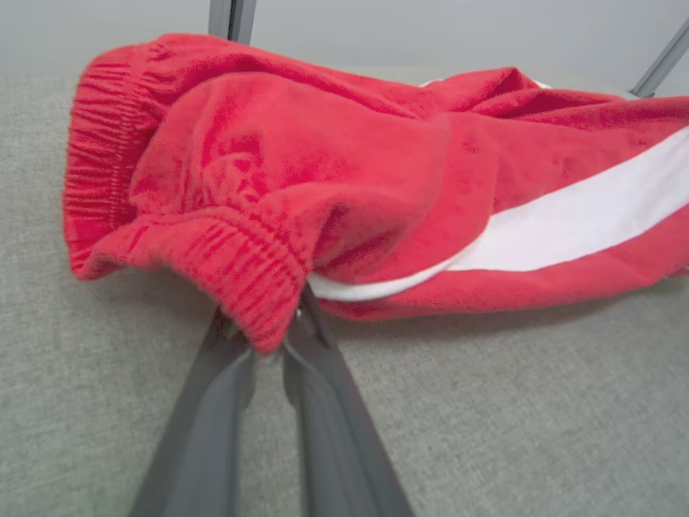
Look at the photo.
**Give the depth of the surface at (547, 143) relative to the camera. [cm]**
Approximately 20.6 cm.

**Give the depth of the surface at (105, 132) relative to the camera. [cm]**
Approximately 11.8 cm.

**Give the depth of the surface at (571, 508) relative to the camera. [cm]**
Approximately 13.3 cm.

